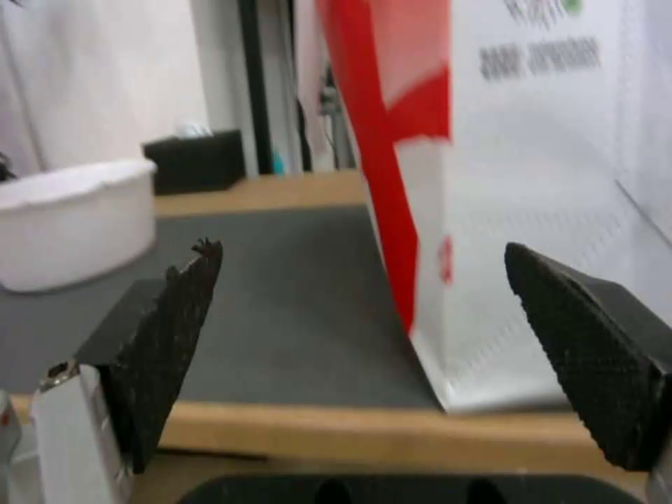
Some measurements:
- How much is the distance from the spot at 641,213 to the spot at 69,75? [cm] Return JSON.
- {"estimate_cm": 119.2}
- The spot at 631,264 is how far from the camera? [cm] Return JSON.
- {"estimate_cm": 21.2}
- Could you work out the distance between the spot at 420,50 and the spot at 419,243? [cm] Return JSON.
- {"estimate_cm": 9.3}
